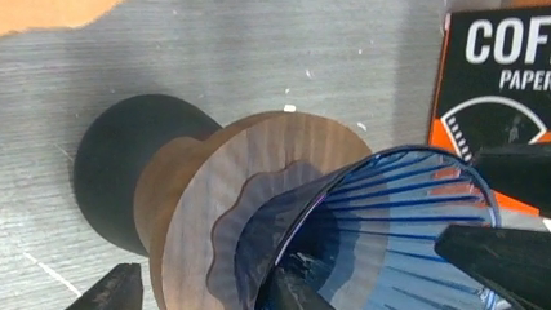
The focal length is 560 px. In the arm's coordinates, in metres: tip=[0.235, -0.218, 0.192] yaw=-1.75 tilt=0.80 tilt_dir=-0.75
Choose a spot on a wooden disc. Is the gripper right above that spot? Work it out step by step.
Wooden disc: at (198, 173)
Going straight down, the gripper lands at: (148, 248)
Offset right in the image ≈ 0.015 m
Offset up in the image ≈ 0.024 m
Image right, in the arm's axes = (cos(yaw), sin(yaw)) = (cos(-1.75), sin(-1.75)) = (-0.178, -0.984)
Image up, in the arm's axes = (-sin(yaw), cos(yaw)) = (0.984, -0.178)
Move = offset right × image right + offset up × image up = 0.015 × (-0.178, -0.984) + 0.024 × (0.984, -0.178) = (0.021, -0.019) m
Target = tip + move = (0.235, -0.218) + (0.021, -0.019) = (0.256, -0.237) m
Length of the move = √(0.021² + (-0.019)²) = 0.028 m
Lined up (within 0.02 m)? 0.028 ≥ 0.02, so no
